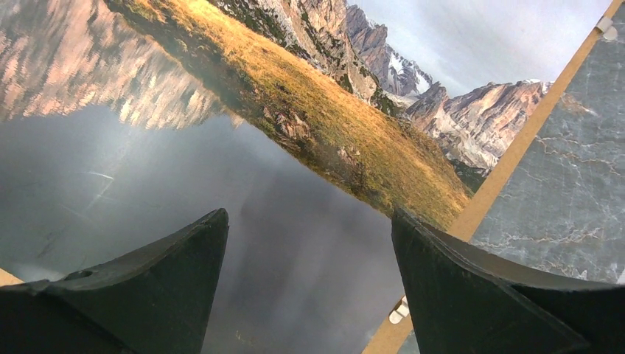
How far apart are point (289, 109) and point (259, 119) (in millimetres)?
16

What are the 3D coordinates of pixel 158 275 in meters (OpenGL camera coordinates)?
(-0.040, -0.025, -0.083)

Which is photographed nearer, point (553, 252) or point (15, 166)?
point (15, 166)

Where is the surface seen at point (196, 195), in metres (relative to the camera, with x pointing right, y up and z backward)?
(-0.060, -0.009, -0.167)

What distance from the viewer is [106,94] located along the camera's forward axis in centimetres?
15.8

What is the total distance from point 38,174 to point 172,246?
0.115m

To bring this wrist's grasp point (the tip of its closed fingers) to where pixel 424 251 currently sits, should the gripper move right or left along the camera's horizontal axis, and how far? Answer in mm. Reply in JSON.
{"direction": "right", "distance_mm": 39}

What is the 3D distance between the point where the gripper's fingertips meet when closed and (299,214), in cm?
2.4

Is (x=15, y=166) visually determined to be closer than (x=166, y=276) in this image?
No

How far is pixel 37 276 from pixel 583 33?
321 mm

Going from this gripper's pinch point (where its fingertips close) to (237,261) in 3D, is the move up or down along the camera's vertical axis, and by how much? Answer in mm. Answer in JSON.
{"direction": "down", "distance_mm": 28}

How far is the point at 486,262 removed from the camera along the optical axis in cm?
8.3

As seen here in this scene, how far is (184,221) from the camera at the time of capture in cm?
16.8

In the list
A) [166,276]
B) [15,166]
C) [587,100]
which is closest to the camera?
[166,276]

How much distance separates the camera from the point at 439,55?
0.170 meters

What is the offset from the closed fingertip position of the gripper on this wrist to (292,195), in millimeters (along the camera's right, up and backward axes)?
(-9, 8, -22)

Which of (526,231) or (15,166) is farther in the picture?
(526,231)

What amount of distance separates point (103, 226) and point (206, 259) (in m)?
0.080

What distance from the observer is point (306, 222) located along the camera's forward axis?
0.174 metres

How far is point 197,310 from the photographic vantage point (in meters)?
0.111

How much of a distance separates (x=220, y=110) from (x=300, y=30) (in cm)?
5.8

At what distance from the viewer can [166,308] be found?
0.088 meters

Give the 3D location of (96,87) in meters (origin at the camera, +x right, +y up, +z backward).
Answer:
(-0.107, 0.045, -0.157)

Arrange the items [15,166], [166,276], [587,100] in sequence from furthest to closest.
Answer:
[587,100] > [15,166] > [166,276]

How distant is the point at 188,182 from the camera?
0.166 metres

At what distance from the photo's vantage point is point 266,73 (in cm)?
16.4

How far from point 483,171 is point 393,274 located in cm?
7.8
